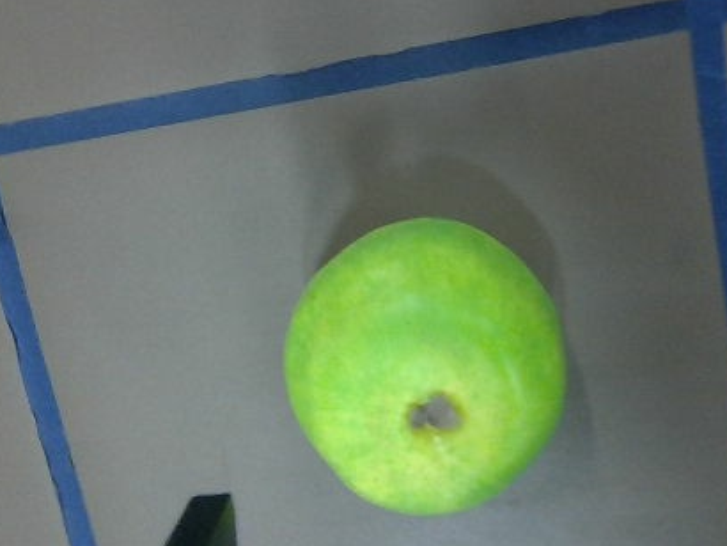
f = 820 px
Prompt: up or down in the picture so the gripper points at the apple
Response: Up

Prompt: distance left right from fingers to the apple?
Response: Left by 1.1 centimeters

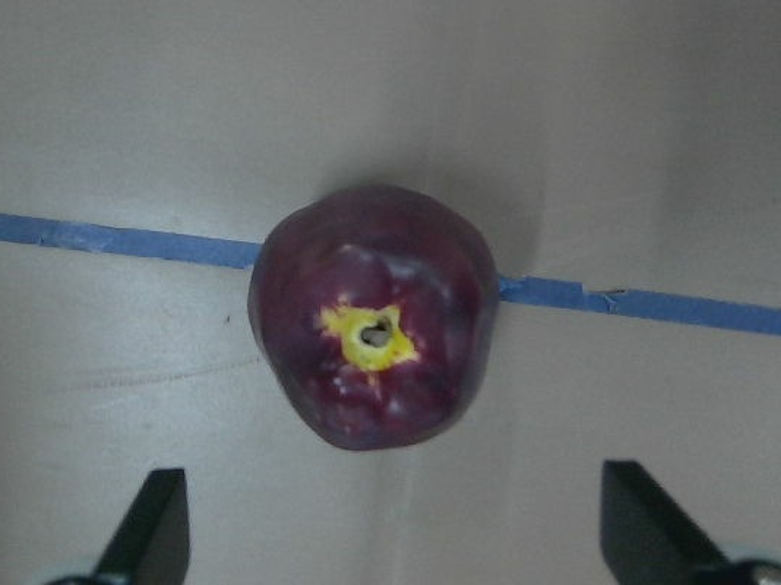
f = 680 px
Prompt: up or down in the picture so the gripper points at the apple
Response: Up

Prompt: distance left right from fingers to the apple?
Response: Left by 0.3 centimeters

